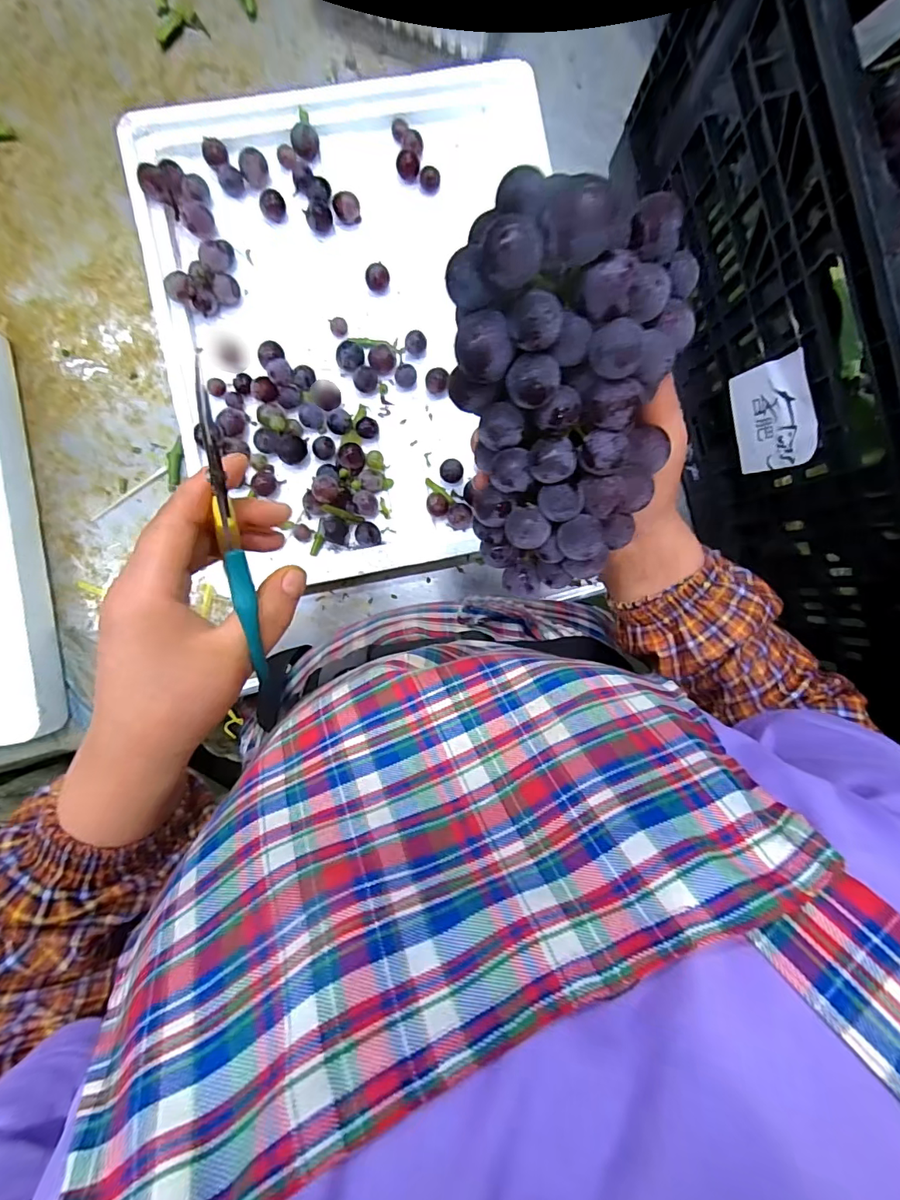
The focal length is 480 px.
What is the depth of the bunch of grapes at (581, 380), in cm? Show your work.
Edges: (576, 174), (535, 595)
True size ≈ 21.3 cm
Size in the image = √((576 − 535)² + (595 − 174)²) = 423 px
Distance from the camera = focal length × true size / size in the image = 480 × 21.3 / 423 = 24.2 cm
